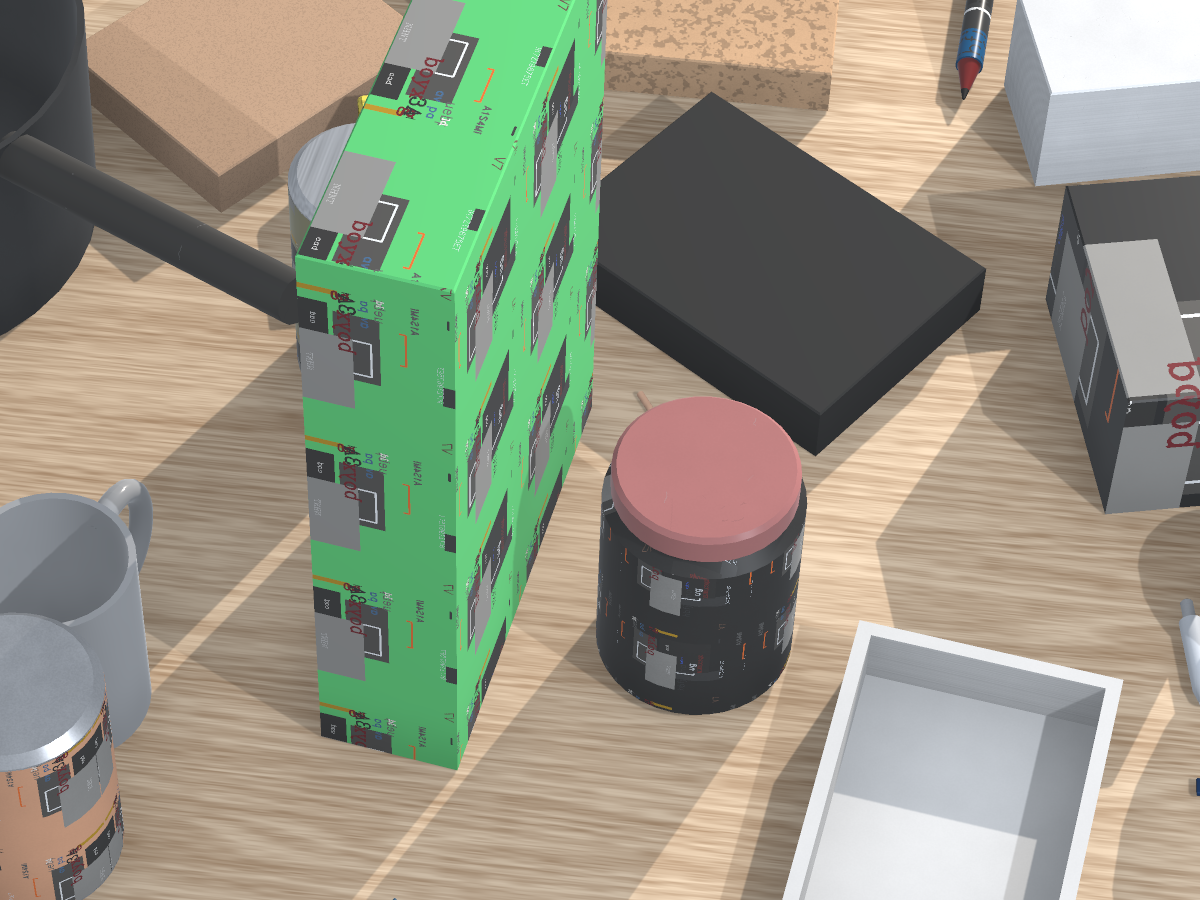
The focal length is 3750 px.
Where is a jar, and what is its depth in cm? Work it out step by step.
Position in the image: (700, 555)
Endpoints: (680, 713), (715, 397)
Span in pixels = sqrt((715 - 680)**2 + (713 - 397)**2) = 318 px
Actual span ~ 13.6 cm
Depth = focal length * actual span / span in pixels = 3750 * 13.6 / 318 = 160.4 cm
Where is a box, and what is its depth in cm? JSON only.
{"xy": [236, 82], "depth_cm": 175.1}
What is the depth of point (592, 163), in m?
1.522
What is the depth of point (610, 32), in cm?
177.8
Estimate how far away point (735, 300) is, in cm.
166.7
